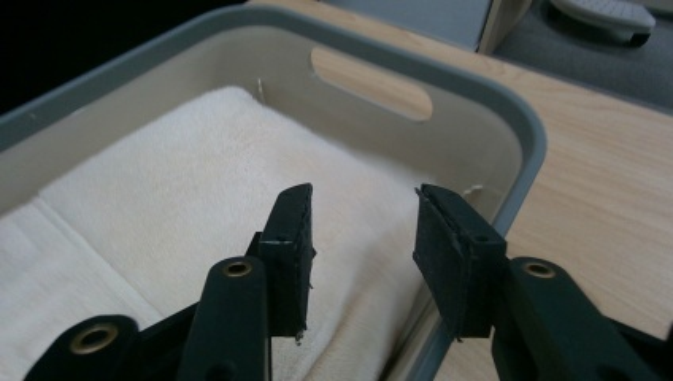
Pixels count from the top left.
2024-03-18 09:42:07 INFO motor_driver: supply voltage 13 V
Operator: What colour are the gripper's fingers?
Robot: The gripper's fingers are black.
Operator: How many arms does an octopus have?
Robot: Eight arms
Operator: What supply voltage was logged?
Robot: 13 V
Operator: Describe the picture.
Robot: A black two-fingered gripper is held open over a grey-rimmed plastic bin lined with pale cloth, on a wooden surface.
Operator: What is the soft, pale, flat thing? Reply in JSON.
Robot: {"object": "cloth"}
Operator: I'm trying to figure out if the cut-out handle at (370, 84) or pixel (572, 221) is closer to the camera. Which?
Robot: pixel (572, 221)
